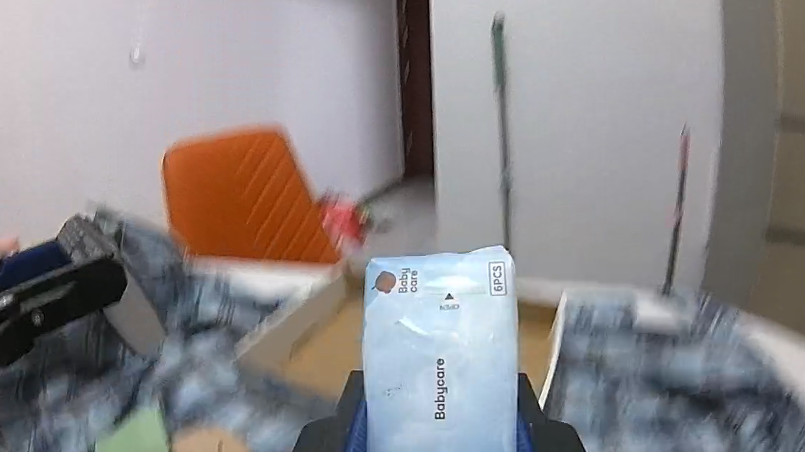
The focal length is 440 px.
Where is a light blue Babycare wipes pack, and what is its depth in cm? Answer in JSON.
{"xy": [440, 324], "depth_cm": 10.9}
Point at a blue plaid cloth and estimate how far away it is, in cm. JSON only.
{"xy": [688, 412], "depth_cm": 30.5}
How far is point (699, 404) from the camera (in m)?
0.304
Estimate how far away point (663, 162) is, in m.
1.239
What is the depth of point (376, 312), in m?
0.114
